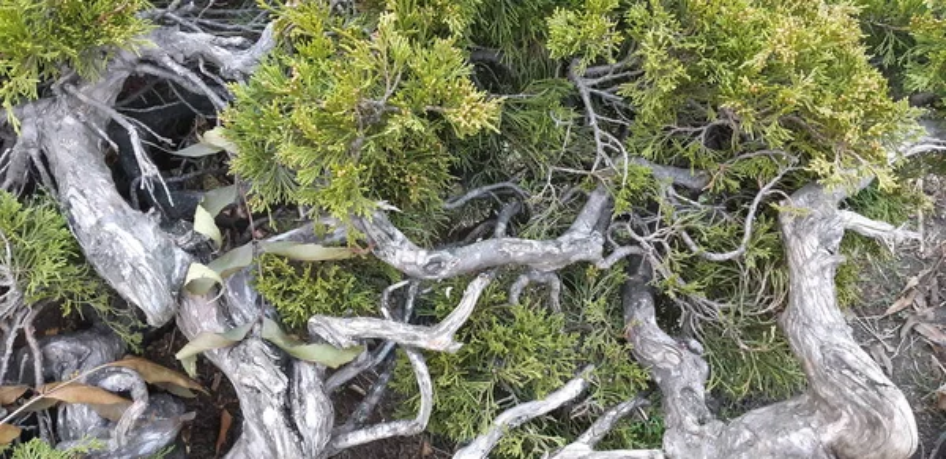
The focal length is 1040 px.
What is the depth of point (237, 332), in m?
1.232
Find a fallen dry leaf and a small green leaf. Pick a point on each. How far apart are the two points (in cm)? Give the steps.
Fallen dry leaf: at (81, 396), depth ≈ 127.8 cm
Small green leaf: at (309, 349), depth ≈ 122.6 cm
Gap in the image plane ≈ 29.6 cm
Depth gap = 127.8 - 122.6 = 5.2 cm
Straight-line distance = √(gap in the image plane² + depth gap²) = √(29.6² + 5.2²) = 30.1 cm
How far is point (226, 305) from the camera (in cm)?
126.4
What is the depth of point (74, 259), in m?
1.284
